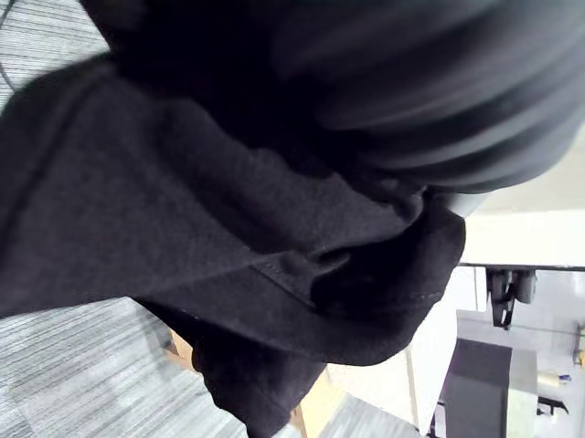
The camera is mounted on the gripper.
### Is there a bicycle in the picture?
No, there isn't.

### the depth at the spot near [439, 82]? Reply in plain English.
The spot near [439, 82] sits 1.9 inches from the camera.

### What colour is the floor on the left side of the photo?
The floor is grey with a streaky pattern.

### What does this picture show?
A close view of black fabric hanging below a ridged dark object, with a streaky grey floor and part of a bright room behind it.

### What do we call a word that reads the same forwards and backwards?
It is called a palindrome.

